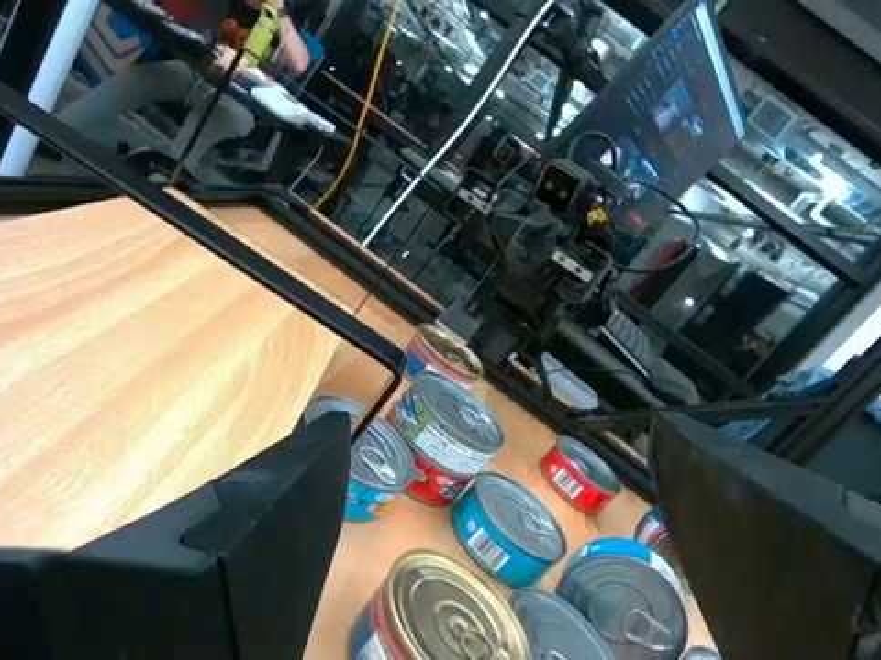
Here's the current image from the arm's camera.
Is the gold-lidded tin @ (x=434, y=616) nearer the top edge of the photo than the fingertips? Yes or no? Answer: No.
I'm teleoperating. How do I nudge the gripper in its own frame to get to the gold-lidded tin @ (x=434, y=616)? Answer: Left 0.8 cm, down 17.3 cm, forward 12.9 cm.
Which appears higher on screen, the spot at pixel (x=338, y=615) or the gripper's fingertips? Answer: The gripper's fingertips.
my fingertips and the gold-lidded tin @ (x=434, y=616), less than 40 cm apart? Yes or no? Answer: Yes.
